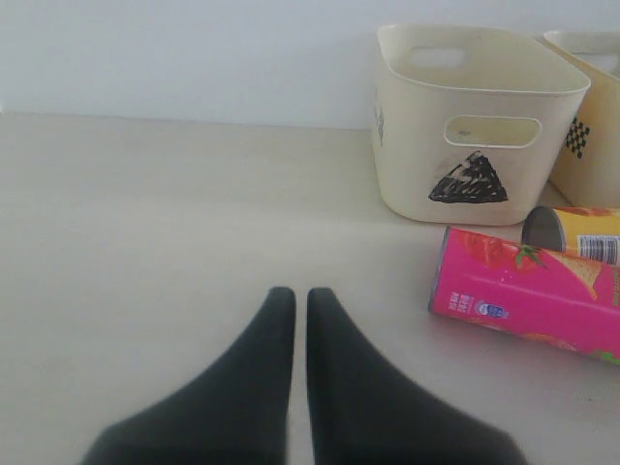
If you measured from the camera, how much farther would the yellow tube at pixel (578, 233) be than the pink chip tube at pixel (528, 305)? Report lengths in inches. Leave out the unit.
2.0
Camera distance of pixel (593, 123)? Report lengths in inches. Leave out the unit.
18.7
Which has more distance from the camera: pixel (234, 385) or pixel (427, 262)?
pixel (427, 262)
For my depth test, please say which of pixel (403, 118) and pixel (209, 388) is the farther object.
pixel (403, 118)
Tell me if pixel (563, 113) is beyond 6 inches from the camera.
Yes
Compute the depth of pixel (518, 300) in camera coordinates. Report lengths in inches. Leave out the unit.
12.8
